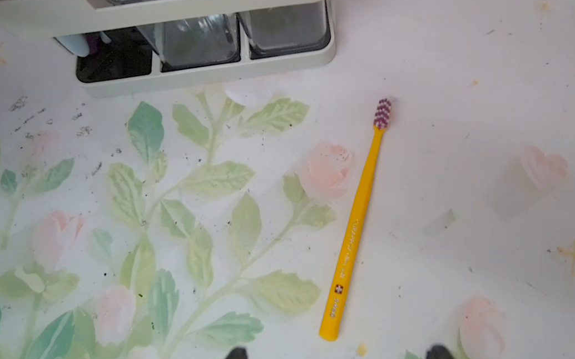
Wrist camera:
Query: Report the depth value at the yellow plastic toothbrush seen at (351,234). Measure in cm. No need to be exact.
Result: 29 centimetres
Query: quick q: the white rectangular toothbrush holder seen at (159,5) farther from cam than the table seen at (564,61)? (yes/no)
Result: no
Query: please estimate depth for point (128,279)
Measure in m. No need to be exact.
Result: 0.32 metres
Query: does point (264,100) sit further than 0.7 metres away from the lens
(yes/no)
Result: no
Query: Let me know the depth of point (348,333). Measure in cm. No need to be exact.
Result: 28 centimetres
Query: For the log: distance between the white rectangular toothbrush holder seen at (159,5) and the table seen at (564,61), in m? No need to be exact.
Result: 0.33 metres
